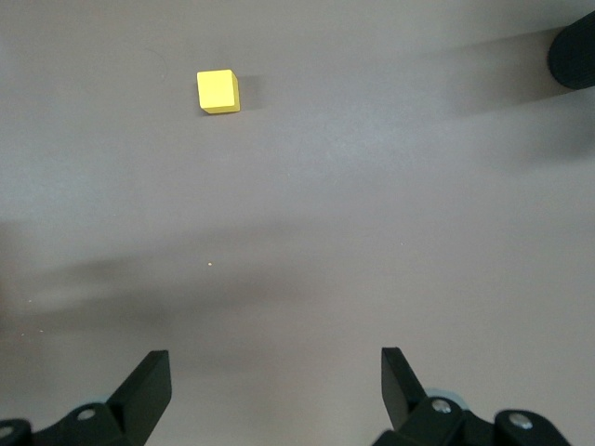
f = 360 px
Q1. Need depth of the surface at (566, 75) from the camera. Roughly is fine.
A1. Estimated at 520 mm.

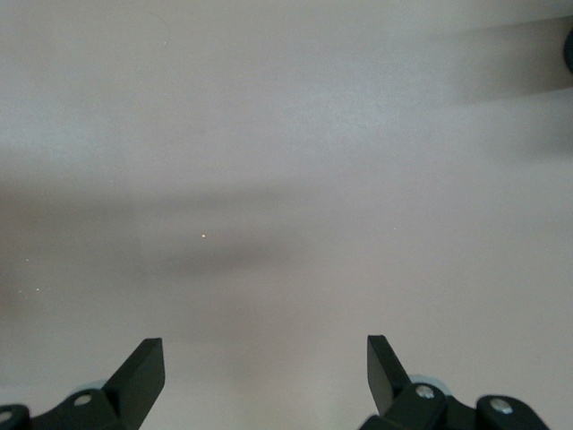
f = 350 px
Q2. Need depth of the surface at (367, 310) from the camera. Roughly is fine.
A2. Estimated at 590 mm.

